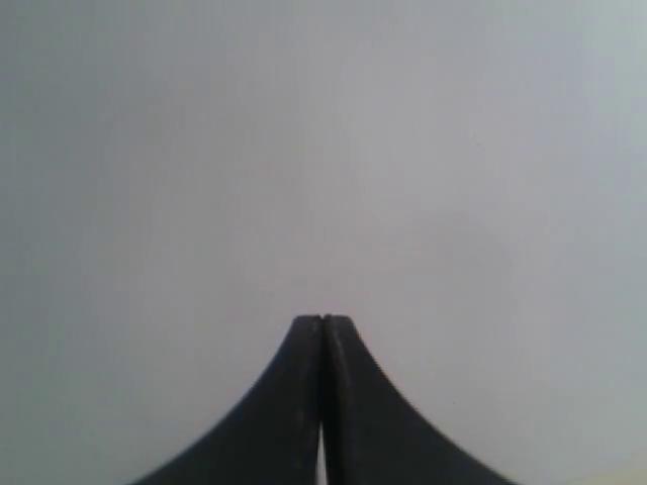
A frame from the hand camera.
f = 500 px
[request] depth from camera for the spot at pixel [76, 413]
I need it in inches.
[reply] 22.4 inches
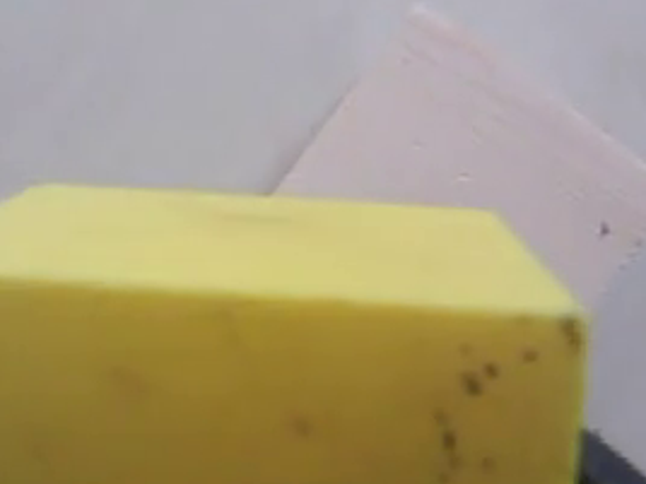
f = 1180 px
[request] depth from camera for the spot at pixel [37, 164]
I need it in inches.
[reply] 14.1 inches
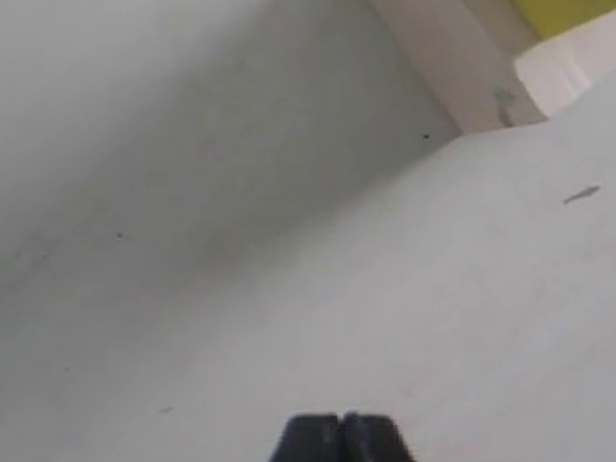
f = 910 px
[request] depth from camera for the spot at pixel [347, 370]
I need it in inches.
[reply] 12.4 inches
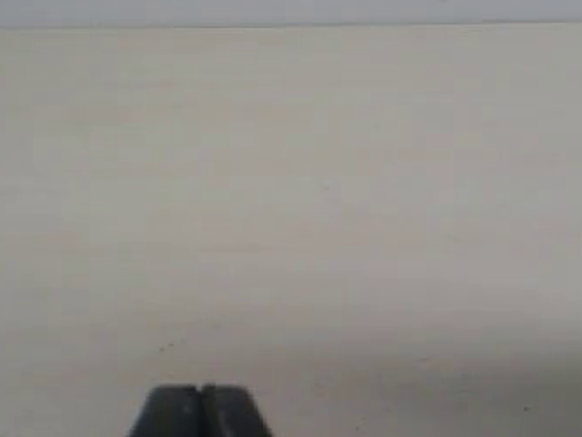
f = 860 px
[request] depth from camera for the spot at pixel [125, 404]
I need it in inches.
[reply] 13.6 inches
